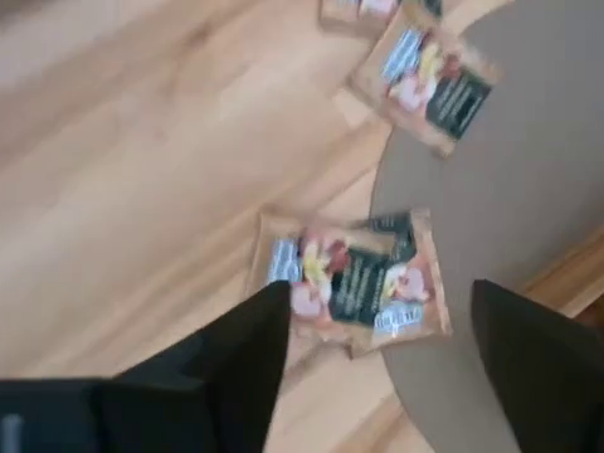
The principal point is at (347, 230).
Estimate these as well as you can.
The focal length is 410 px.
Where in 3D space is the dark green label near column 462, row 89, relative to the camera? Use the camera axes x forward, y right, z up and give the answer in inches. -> 9.9, 2.8, 3.4
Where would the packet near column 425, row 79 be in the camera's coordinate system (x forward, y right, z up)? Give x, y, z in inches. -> 9.7, 1.9, 3.6
